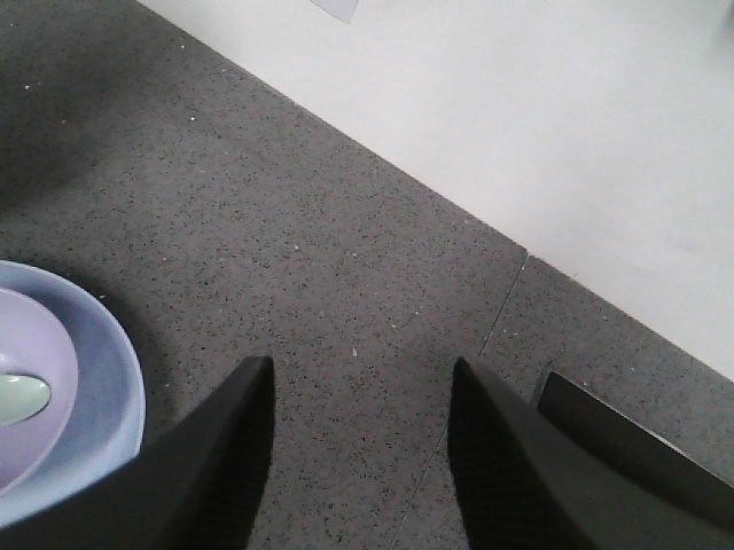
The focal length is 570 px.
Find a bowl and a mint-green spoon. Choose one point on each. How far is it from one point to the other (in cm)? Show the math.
Bowl: pixel (37, 348), depth ≈ 37.8 cm
Mint-green spoon: pixel (24, 394), depth ≈ 36.6 cm
Gap across the image ≈ 2.7 cm
Depth gap = 37.8 - 36.6 = 1.2 cm
Straight-line distance = √(gap across the image² + depth gap²) = √(2.7² + 1.2²) = 3.0 cm
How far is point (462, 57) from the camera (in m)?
0.45
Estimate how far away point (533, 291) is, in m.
0.54
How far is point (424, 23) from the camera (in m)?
0.45
